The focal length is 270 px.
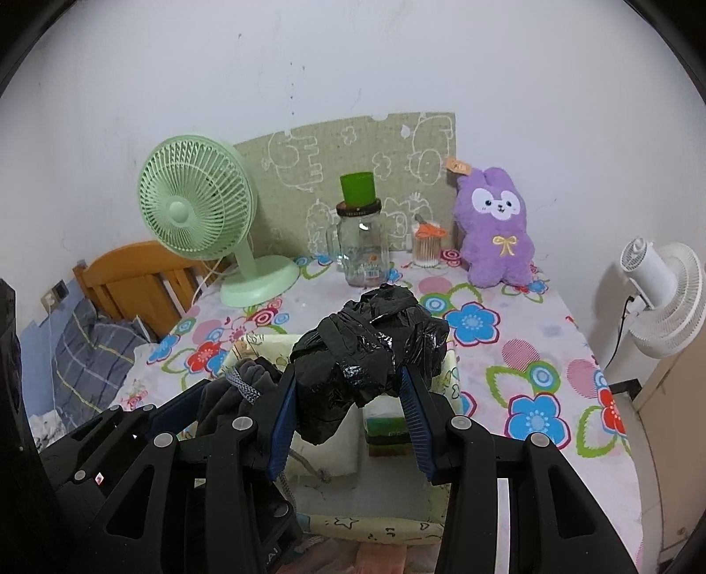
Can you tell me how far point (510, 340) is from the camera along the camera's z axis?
1.024 feet

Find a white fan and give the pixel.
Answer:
[662, 296]

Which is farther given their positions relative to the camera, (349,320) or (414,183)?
(414,183)

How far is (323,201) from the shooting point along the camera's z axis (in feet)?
1.741

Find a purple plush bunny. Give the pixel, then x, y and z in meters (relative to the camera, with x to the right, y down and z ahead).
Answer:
(497, 230), at (0.234, -0.115, 0.380)

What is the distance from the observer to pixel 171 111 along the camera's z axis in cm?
41.4

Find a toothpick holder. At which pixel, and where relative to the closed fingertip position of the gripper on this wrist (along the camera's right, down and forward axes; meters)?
[426,247], offset (0.134, -0.134, 0.339)

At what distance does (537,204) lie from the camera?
1.450 feet

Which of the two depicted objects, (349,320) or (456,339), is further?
(456,339)

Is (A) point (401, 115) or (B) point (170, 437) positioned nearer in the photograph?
(B) point (170, 437)

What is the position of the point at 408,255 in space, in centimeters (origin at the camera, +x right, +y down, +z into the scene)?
(11.6, -9.4, 53.8)

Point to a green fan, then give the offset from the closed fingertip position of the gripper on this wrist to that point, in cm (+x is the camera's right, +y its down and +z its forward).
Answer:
(199, 221), offset (-22.2, -15.4, 20.9)

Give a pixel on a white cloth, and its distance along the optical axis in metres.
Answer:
[340,446], 0.217 metres

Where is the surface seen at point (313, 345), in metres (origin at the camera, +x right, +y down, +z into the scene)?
(-0.016, 0.018, 0.114)

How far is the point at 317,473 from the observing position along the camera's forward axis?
209 mm

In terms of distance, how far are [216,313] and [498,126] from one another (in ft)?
2.112

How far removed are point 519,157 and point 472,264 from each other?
0.252 meters

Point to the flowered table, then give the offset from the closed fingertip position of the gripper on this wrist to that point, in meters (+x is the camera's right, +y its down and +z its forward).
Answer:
(529, 353), offset (0.225, 0.029, 0.157)

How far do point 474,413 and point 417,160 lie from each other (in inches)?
17.05

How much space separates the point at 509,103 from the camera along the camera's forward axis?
339 millimetres

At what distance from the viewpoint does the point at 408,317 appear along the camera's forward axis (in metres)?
0.117

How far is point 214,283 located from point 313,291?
0.895ft

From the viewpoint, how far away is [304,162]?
48.5 cm
